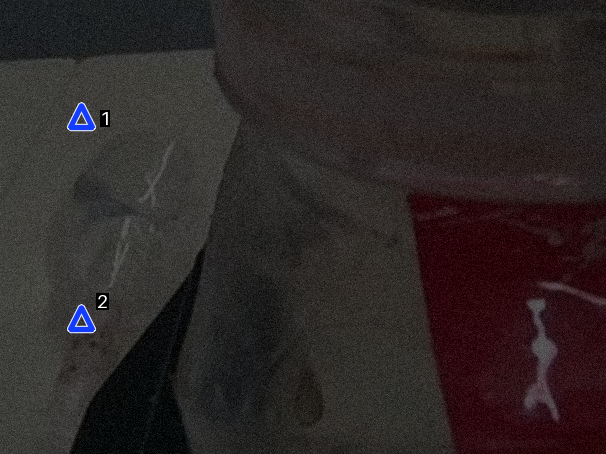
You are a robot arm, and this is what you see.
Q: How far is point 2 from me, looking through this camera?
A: Roughly 33.3 centimetres.
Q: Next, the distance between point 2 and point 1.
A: About 23.6 centimetres.
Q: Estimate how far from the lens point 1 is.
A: I'd say 53.6 centimetres.
